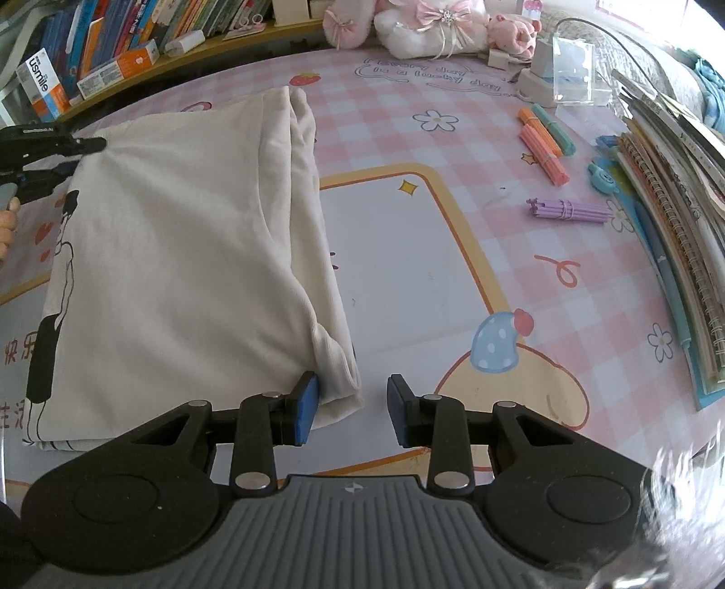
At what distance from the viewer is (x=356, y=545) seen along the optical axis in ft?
0.136

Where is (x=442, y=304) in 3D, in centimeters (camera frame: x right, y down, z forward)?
(5.3, 0.2, 19.4)

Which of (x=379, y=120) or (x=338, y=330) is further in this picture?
(x=379, y=120)

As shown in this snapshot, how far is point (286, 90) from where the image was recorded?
259mm

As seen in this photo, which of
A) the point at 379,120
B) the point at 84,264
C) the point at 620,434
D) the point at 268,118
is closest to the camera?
the point at 620,434

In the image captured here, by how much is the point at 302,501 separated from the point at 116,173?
0.318 metres

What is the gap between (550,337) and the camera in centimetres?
18.0

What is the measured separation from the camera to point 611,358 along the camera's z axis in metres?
0.169

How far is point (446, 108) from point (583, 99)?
0.650ft

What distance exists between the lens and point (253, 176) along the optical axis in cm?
22.0

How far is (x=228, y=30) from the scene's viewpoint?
0.400 metres

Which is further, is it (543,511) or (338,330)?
(338,330)

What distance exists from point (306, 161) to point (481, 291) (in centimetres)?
15.4

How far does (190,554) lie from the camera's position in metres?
0.035

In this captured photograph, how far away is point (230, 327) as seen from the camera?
16.6 cm

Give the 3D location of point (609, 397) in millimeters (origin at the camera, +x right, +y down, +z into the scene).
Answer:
(159, 60, 157)

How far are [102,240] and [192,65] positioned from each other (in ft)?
1.333

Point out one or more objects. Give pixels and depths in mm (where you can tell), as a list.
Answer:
- clear stand [566,72]
- pink checked mat [408,253]: 212 mm
- cream T-shirt [181,244]: 195 mm
